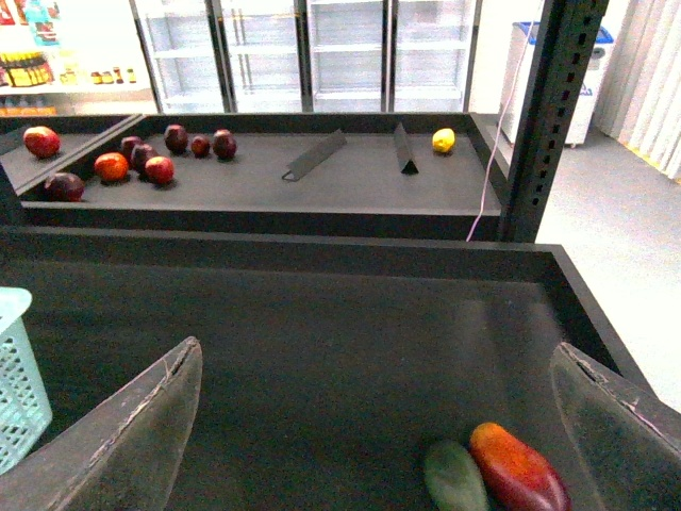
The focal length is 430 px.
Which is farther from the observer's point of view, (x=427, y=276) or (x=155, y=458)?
(x=427, y=276)

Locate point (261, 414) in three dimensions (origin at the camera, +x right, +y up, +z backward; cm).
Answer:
(-10.6, -20.5, -56.3)

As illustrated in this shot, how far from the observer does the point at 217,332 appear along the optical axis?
2.291 ft

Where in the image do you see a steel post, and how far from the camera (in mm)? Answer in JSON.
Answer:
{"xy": [547, 118], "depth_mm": 649}

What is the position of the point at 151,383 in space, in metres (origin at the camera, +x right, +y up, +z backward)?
(-0.036, -0.024, -0.081)

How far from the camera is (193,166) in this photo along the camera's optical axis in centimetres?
129.7

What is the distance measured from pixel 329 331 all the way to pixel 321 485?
259 millimetres

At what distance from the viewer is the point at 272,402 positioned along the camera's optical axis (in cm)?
57.7

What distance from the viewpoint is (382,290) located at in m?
0.788

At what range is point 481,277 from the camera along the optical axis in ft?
2.613

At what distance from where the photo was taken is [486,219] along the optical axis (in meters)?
0.844

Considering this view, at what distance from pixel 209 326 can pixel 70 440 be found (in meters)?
0.671

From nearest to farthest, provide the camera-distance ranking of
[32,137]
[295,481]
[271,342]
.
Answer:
[295,481], [271,342], [32,137]

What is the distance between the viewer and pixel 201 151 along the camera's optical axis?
1.362 meters

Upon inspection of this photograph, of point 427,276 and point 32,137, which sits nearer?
point 427,276

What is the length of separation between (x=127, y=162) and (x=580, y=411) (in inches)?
55.44

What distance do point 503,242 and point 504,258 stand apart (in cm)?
6.4

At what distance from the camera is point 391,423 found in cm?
54.4
